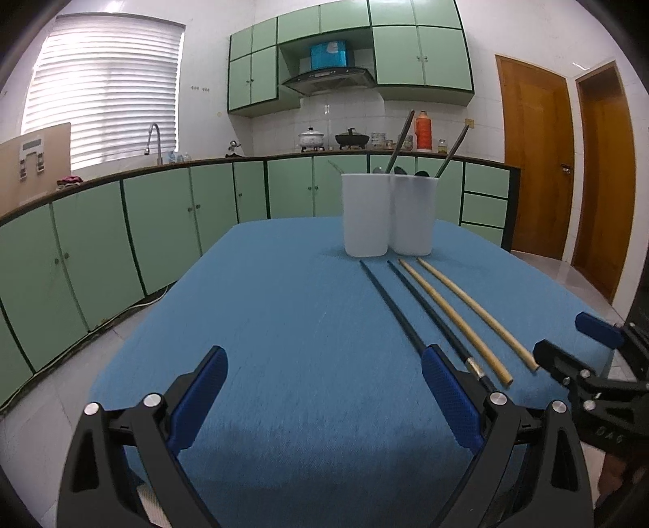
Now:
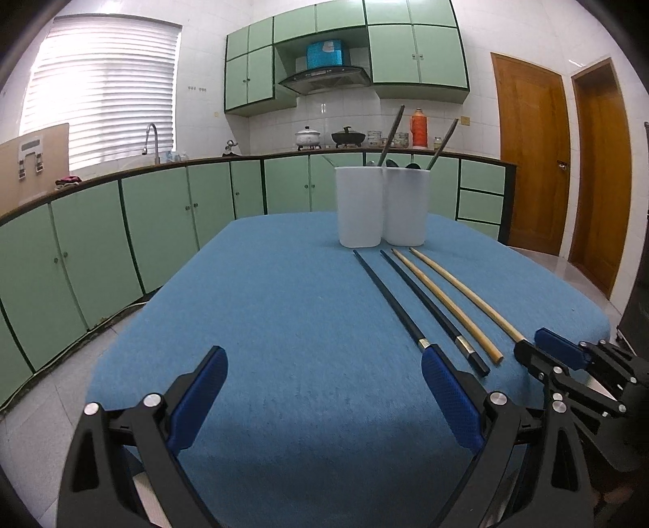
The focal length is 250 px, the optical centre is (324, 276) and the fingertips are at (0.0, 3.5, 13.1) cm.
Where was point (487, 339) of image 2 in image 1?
[497, 360]
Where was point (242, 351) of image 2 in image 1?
[244, 367]
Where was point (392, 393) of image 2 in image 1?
[401, 420]
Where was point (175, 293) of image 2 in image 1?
[177, 297]
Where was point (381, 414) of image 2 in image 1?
[389, 442]
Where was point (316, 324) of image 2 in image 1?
[321, 341]
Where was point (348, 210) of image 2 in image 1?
[354, 219]
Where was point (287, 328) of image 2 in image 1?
[291, 343]
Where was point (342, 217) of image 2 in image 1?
[348, 226]
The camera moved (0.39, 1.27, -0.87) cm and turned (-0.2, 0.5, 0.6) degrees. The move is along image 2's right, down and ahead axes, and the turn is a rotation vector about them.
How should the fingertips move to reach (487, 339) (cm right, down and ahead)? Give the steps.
Same point in image 1: (497, 360)
Lens distortion: too large to triangulate
Depth by eye ≈ 15.9 cm
Right of the camera ≈ 12.6 cm
Down from the camera ≈ 4.9 cm
From the fingertips = (right, down, depth) − fingertips = (12.6, 4.9, 15.9) − (0.0, 3.5, 13.1) = (12.6, 1.4, 2.8) cm
If I closed now, would that point be between the fingertips? no
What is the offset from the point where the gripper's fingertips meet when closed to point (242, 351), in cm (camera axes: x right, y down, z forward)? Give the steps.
Same point in image 1: (244, 367)
Lens distortion: too large to triangulate
Depth by eye ≈ 17.2 cm
Right of the camera ≈ -6.1 cm
Down from the camera ≈ 5.5 cm
From the fingertips = (right, down, depth) − fingertips = (-6.1, 5.5, 17.2) − (0.0, 3.5, 13.1) = (-6.1, 2.0, 4.1) cm
If I closed now, would that point be between the fingertips? no
